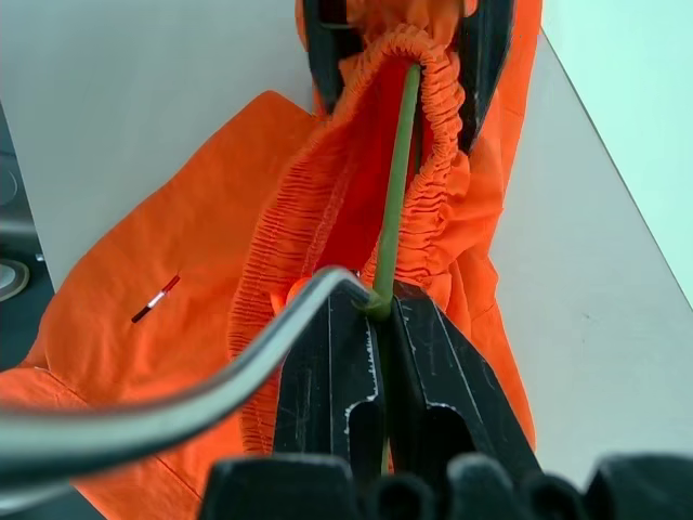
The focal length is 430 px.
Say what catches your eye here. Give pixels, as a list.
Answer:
- wire hanger [392, 184]

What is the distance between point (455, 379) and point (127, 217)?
0.843 feet

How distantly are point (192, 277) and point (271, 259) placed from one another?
0.313ft

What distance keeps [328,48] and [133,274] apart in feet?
0.55

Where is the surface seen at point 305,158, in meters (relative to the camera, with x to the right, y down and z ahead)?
(-0.011, -0.032, 0.138)

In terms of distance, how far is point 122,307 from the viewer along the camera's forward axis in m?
0.23

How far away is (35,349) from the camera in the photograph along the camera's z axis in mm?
226

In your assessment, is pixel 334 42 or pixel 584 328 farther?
pixel 584 328

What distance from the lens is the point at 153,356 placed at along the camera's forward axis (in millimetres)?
228

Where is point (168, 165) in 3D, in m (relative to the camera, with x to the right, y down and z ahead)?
(-0.112, -0.061, 0.275)

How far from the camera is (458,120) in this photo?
11.9 cm

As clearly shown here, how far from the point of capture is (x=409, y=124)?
0.341 feet

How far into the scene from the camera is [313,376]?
0.06m

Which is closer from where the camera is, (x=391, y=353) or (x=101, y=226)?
(x=391, y=353)

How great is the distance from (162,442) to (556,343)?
0.23 meters

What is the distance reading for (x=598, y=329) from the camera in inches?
9.84

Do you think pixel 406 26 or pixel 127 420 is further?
pixel 406 26

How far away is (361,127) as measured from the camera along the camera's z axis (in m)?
0.13
